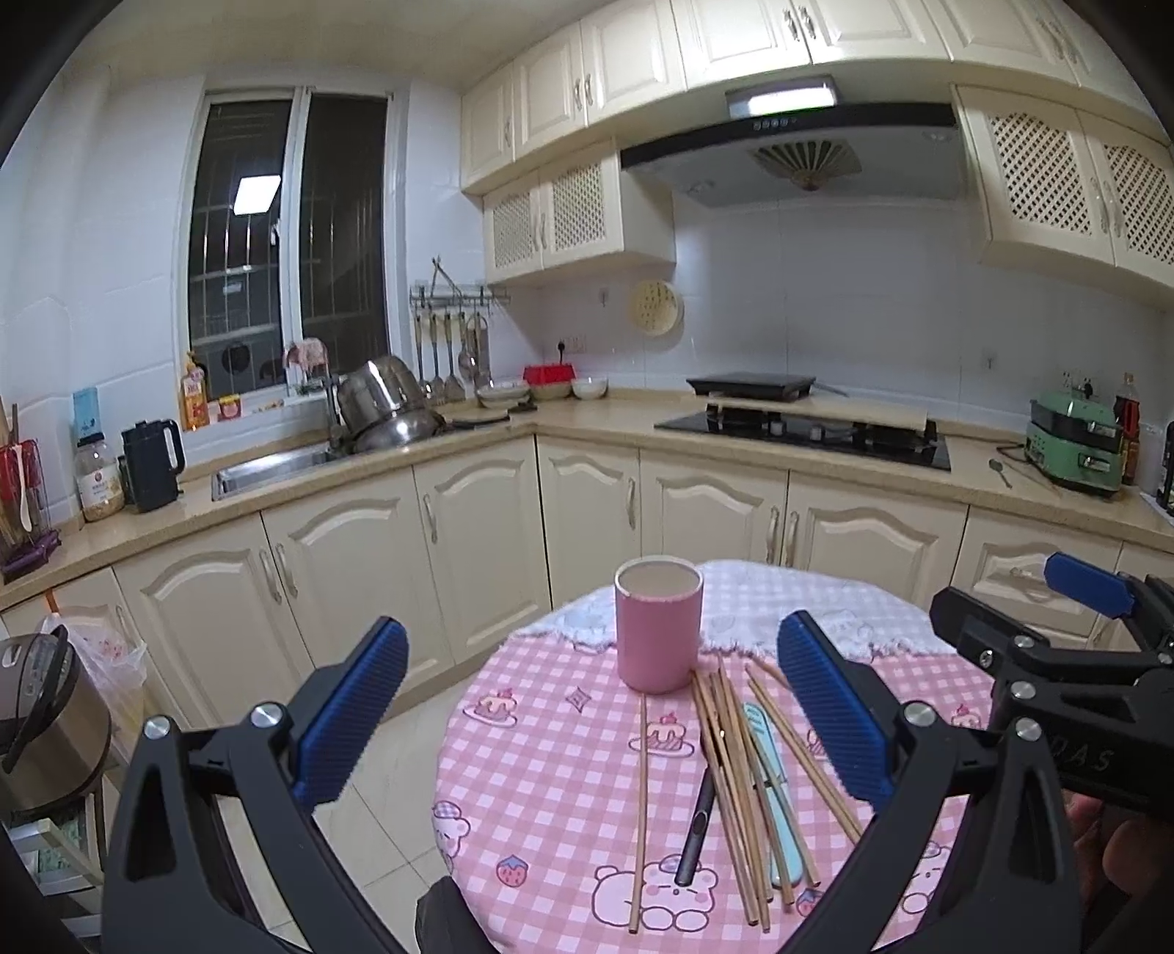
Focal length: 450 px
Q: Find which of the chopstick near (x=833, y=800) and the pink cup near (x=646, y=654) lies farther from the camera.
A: The pink cup is further.
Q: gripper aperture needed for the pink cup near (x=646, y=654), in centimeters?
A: The pink cup near (x=646, y=654): about 7.5 centimeters.
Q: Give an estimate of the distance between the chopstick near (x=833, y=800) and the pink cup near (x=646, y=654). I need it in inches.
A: Roughly 8.4 inches.
